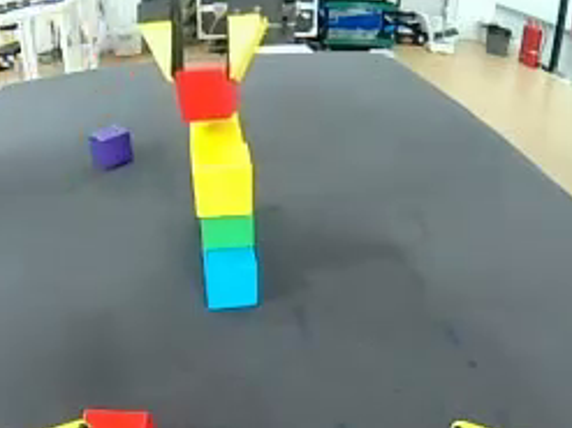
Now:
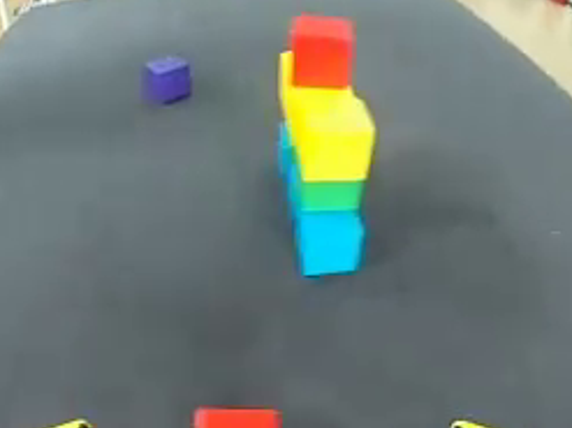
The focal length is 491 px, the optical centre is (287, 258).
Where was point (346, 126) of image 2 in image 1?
[231, 162]
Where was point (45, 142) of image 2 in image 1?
[0, 203]
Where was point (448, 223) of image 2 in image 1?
[357, 260]
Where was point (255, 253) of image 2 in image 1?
[169, 292]
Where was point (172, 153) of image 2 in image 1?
[108, 211]
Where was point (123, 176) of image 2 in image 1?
[63, 232]
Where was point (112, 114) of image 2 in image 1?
[61, 179]
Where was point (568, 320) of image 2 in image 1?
[479, 341]
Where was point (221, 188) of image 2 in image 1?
[146, 239]
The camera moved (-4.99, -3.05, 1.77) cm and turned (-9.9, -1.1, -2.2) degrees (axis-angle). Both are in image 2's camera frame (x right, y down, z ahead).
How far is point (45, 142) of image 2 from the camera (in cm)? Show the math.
In image 1: (0, 203)
Lens distortion: too large to triangulate
Depth ≈ 35.8 cm
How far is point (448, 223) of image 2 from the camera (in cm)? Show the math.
In image 1: (357, 260)
Lens distortion: too large to triangulate
Depth ≈ 30.8 cm
